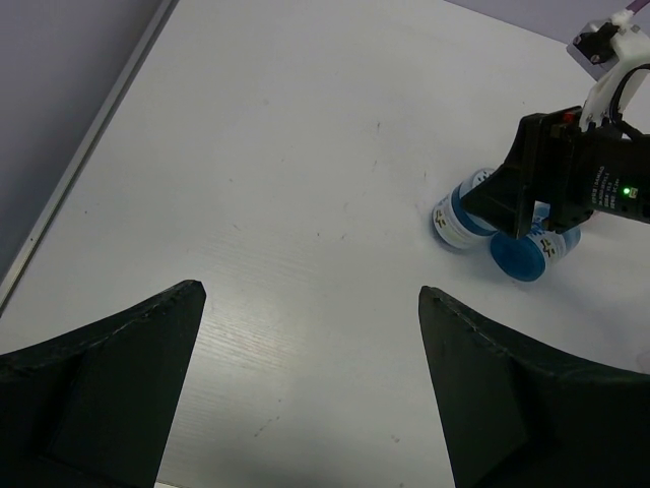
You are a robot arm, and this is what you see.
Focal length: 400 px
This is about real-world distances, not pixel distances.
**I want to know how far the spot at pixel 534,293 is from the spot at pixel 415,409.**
~0.197 m

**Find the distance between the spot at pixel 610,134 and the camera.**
~0.287 m

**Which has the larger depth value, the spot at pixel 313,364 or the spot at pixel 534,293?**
the spot at pixel 534,293

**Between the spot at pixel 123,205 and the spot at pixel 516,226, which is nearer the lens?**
the spot at pixel 516,226

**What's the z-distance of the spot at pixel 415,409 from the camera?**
~0.396 m

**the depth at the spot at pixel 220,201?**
~0.434 m

